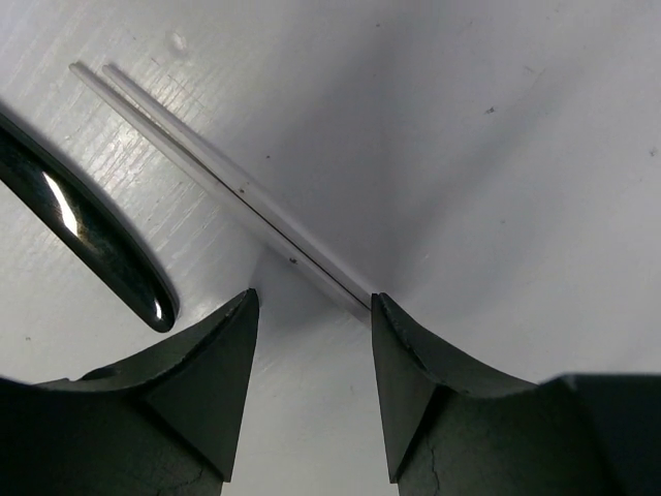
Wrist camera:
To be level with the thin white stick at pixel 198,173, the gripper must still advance 1.9 centimeters.
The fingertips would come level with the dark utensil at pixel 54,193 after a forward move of 0.8 centimeters.
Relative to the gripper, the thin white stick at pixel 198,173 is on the left.
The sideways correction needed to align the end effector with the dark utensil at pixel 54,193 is 7.8 centimeters left.
